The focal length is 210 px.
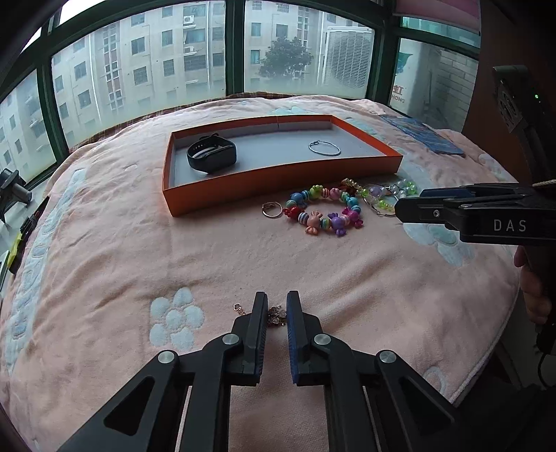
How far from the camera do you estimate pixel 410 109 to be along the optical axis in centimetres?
80.8

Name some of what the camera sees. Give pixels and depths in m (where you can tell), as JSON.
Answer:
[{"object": "small ring", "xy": [272, 209]}, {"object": "black smart band", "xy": [211, 157]}, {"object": "orange tray", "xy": [278, 184], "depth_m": 0.207}, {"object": "silver hoop", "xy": [324, 148]}, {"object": "colourful candy-bead bracelet", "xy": [323, 209]}, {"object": "small rose-gold chain", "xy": [275, 315]}]

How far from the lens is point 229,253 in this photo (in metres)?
0.16

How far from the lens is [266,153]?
0.908ft

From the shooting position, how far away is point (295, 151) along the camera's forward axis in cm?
28.5

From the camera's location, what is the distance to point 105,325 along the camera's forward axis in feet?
0.35

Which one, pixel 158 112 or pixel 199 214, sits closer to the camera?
pixel 199 214

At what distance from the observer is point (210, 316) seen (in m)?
0.12

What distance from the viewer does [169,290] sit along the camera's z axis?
0.440 ft

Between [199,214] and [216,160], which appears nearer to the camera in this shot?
[199,214]

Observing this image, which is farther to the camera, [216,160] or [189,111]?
[189,111]

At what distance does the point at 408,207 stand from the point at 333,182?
0.11 metres

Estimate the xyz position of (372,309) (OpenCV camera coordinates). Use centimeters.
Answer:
(6.2, 4.5, 12.7)

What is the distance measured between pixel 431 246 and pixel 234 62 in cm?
66.4

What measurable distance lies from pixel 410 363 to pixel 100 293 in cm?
22.5

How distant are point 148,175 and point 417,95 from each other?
1.24m

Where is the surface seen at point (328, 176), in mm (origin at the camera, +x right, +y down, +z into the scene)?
(55, -72, 223)

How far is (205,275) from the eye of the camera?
144 mm
